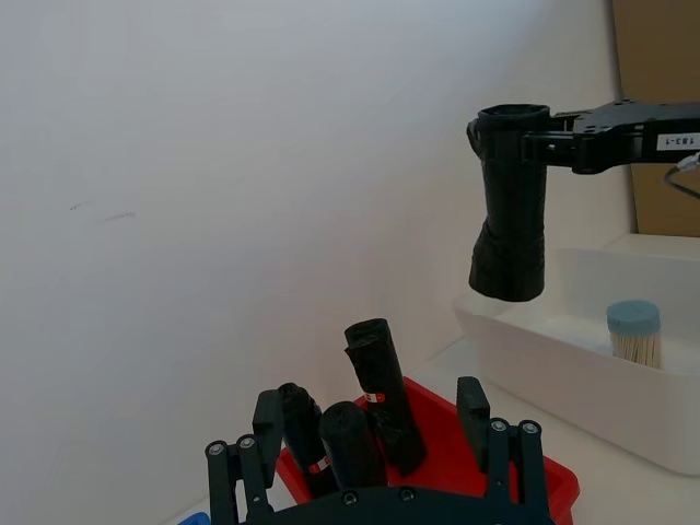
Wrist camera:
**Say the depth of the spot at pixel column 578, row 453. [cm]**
Its depth is about 42.3 centimetres.

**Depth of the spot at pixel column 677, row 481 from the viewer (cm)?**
About 36.8 centimetres from the camera.

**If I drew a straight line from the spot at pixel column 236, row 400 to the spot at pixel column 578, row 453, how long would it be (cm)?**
Roughly 38.8 centimetres.

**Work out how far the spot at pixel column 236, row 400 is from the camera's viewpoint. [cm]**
About 54.1 centimetres.

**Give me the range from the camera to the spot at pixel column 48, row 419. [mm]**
Maybe 451 millimetres.

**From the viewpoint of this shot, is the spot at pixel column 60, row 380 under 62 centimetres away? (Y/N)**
Y.

